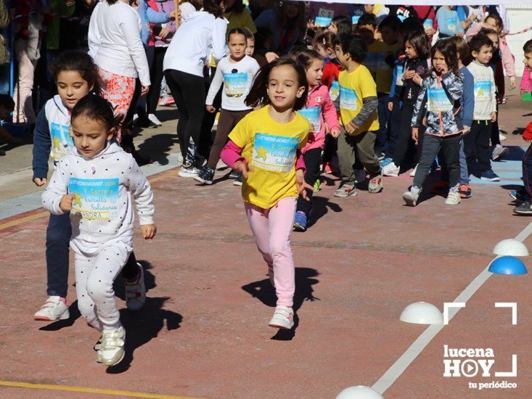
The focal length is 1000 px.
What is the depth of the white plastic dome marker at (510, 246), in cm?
833.6
